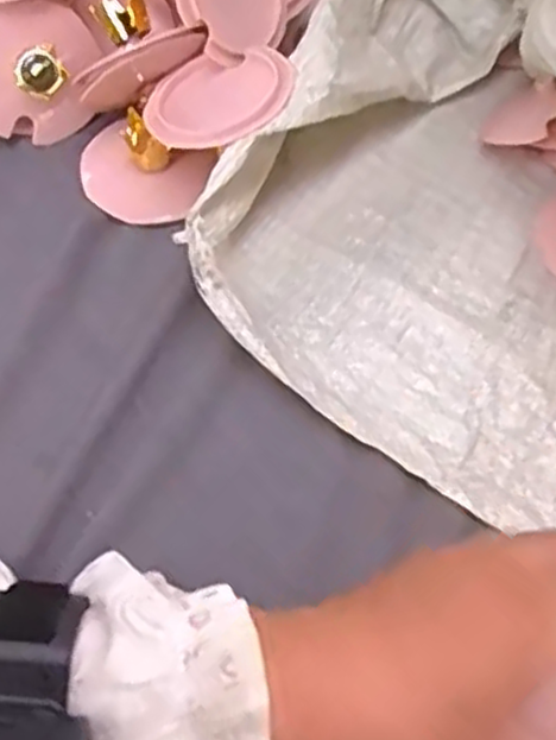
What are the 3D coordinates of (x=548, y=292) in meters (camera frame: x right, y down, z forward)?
(0.133, -0.038, 0.437)

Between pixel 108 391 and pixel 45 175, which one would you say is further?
pixel 45 175

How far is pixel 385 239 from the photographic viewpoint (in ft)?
1.491

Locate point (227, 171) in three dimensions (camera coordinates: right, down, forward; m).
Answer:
(-0.024, -0.093, 0.407)

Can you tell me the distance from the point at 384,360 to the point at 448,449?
52 mm

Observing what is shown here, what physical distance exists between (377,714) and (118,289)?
0.794ft

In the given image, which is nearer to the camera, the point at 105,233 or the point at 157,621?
the point at 157,621

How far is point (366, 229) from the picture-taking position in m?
0.458

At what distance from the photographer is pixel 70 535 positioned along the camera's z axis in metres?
0.380

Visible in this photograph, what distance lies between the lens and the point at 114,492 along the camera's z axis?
390 millimetres

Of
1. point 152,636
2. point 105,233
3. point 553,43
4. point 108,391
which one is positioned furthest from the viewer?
point 105,233

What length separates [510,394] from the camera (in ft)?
1.342

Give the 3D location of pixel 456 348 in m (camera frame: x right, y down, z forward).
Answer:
(0.084, -0.010, 0.419)

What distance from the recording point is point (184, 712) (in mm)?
266

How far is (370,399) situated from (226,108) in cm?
16.1

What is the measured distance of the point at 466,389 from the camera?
16.15 inches

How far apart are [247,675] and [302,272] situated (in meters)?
0.224

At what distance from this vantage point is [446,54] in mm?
486

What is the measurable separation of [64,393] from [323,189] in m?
0.175

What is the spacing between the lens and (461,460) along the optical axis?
39.6 cm

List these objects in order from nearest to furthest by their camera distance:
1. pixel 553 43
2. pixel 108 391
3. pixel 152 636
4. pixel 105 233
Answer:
pixel 152 636 < pixel 553 43 < pixel 108 391 < pixel 105 233

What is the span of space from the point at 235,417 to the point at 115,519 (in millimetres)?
70

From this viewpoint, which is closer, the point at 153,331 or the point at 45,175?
the point at 153,331
